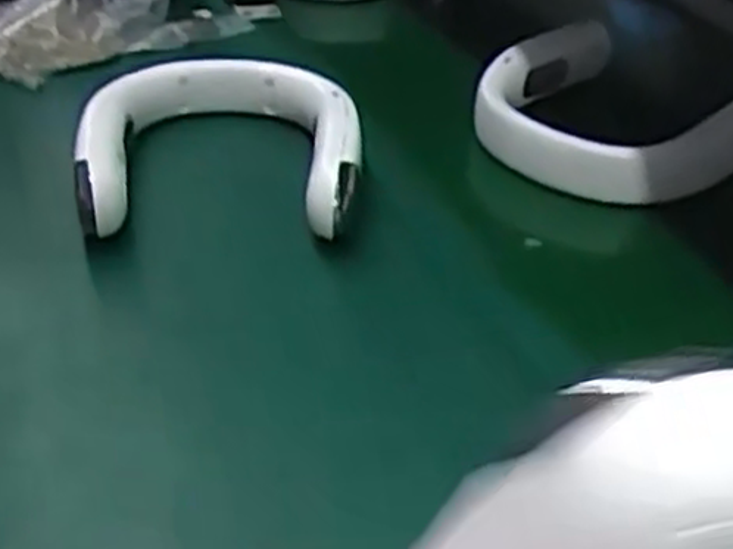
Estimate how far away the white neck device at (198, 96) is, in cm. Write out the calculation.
Edges: (73, 148), (362, 150)
Actual size ≈ 19.6 cm
Apparent size = √((362 - 73)² + (150 - 148)²) = 289 px
Focal length ≈ 1050 px
Distance = focal length × actual size / apparent size = 1050 × 19.6 / 289 = 71.2 cm
